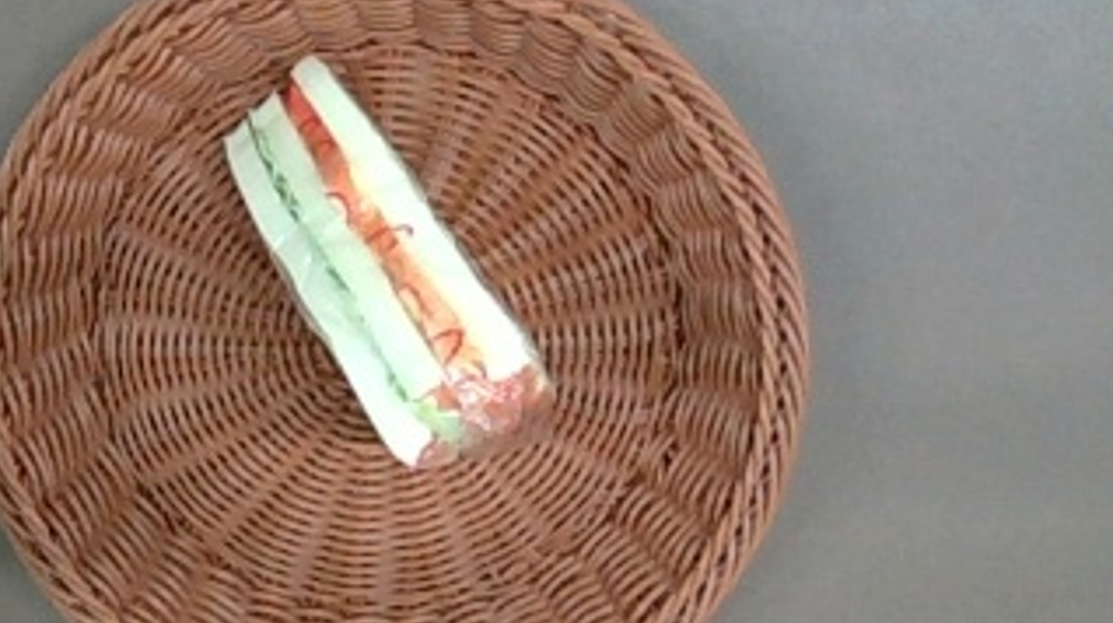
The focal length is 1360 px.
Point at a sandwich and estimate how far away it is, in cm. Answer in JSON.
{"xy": [379, 260], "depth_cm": 41.9}
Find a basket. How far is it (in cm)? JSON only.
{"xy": [131, 474], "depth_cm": 52.5}
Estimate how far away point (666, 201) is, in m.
0.488
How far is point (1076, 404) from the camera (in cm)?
51.8
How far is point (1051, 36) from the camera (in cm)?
49.6
